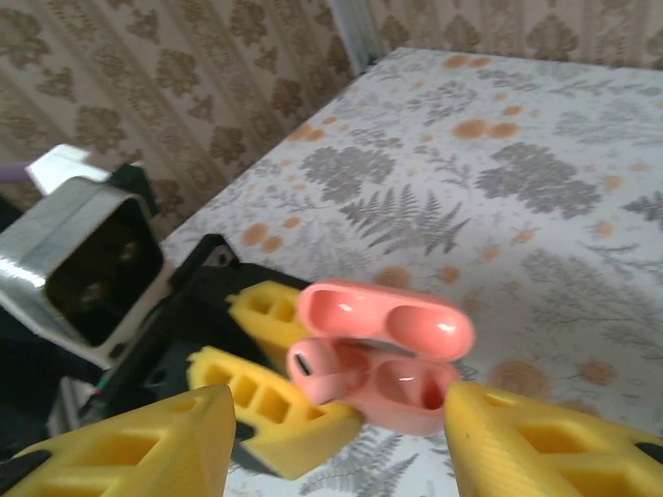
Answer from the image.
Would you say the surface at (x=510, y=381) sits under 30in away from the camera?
Yes
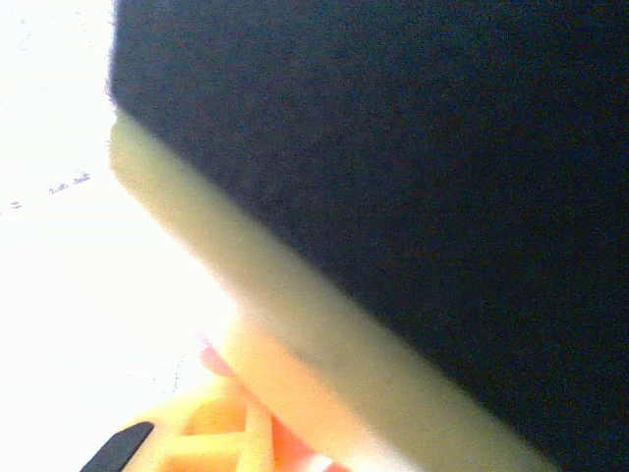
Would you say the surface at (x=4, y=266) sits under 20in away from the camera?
Yes
